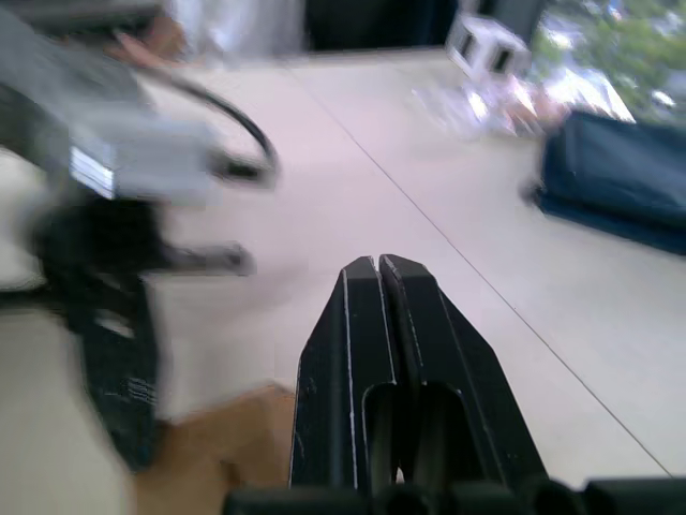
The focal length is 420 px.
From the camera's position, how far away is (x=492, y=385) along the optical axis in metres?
0.06

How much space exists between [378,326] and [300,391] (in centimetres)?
1.6

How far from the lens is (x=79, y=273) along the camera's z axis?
0.16m

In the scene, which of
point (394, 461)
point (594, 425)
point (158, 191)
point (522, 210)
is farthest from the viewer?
point (522, 210)

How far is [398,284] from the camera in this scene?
0.08 meters

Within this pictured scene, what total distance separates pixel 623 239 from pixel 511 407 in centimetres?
40.7

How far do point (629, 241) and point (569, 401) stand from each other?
0.21 m

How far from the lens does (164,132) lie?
0.14m

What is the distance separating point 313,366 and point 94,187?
4.45 inches

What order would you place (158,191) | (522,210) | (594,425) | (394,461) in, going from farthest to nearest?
(522,210) → (594,425) → (158,191) → (394,461)

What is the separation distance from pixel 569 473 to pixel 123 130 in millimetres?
263

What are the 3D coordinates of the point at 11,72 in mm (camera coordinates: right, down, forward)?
(-121, -67, 150)

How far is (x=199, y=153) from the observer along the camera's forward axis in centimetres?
14.2

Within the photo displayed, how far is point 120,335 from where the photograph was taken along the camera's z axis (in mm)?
161

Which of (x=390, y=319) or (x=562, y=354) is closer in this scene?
(x=390, y=319)

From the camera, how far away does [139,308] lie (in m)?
0.17

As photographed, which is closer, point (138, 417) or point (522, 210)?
point (138, 417)

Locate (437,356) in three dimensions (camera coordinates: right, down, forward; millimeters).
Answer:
(14, 15, 63)

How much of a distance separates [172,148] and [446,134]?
40.2 centimetres

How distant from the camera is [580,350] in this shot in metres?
0.28

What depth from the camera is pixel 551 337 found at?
0.29 m

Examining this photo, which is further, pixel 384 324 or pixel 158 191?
pixel 158 191

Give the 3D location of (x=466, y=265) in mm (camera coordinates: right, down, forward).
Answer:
(100, 7, 336)
